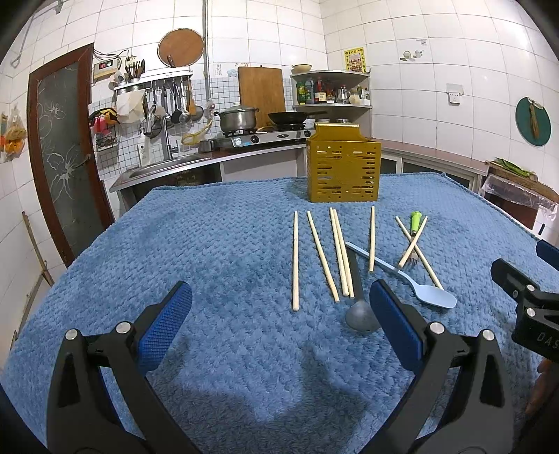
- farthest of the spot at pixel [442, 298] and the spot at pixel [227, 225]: spot at pixel [227, 225]
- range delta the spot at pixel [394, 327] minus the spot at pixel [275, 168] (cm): -130.5
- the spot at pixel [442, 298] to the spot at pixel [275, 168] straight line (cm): 129.8
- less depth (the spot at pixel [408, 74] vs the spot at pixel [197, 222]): spot at pixel [197, 222]
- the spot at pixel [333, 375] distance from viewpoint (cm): 13.4
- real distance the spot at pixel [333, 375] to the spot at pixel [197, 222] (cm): 34.4
